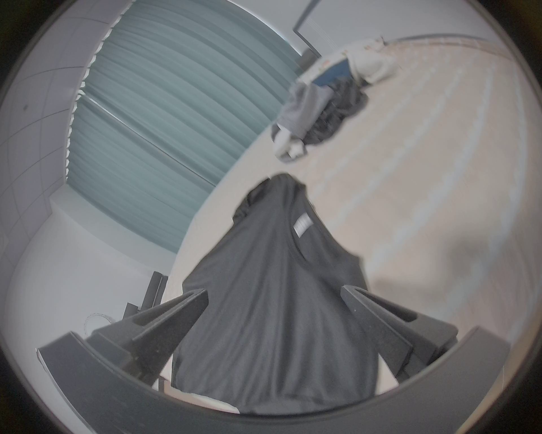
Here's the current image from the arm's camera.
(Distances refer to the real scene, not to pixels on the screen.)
<question>Estimate the distance that separates point (379, 153) and point (238, 157).</question>
<answer>62.2 inches</answer>
<question>distance from camera to point (183, 229)?</question>
<answer>81.7 inches</answer>
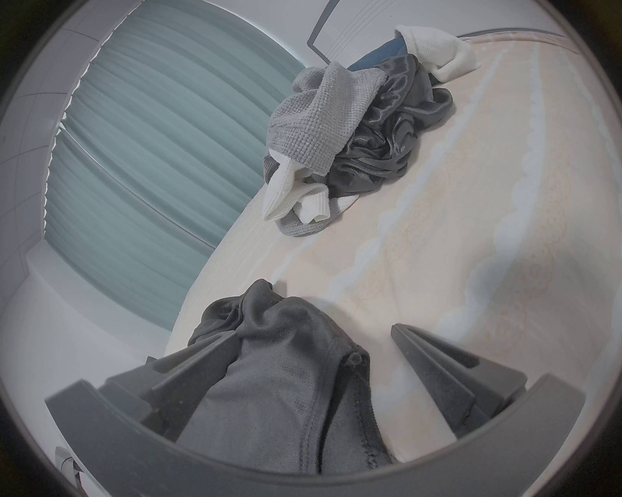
<question>Estimate the distance that separates point (164, 305) and point (385, 131).</question>
<answer>99.0 inches</answer>
<question>distance from camera to point (443, 116)?</question>
<answer>4.7 inches</answer>
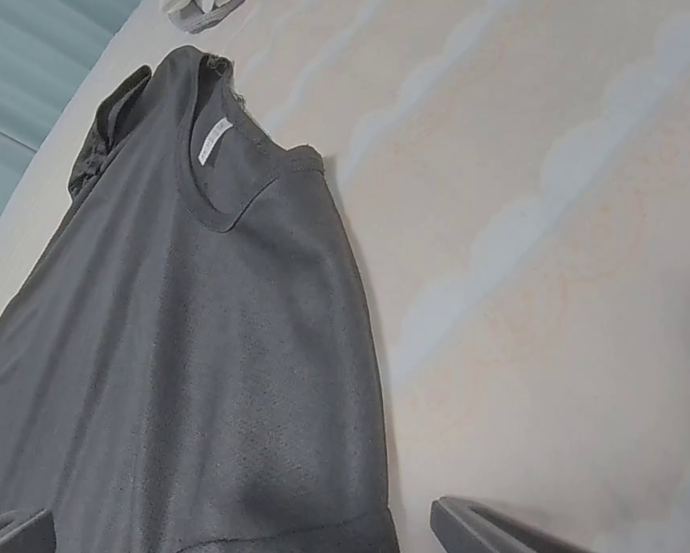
<question>Estimate the distance that separates point (364, 187) and point (224, 346).</question>
<answer>3.2 inches</answer>
<question>distance from camera to point (256, 307)?</question>
<answer>6.1 inches</answer>
